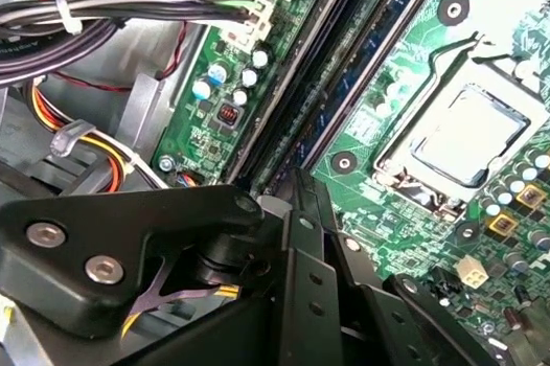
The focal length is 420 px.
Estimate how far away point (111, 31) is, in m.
0.131
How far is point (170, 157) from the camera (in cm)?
19.9
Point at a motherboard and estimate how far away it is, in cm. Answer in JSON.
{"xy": [463, 166], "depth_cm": 18.6}
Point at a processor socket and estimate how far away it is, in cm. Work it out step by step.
Location: (475, 114)
Edge pixels: (423, 206), (507, 56)
Apparent size = √((507 − 423)² + (206 − 56)²) = 172 px
Actual size ≈ 7.2 cm
Depth = focal length × actual size / apparent size = 420 × 7.2 / 172 = 17.6 cm
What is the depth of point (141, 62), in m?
0.190
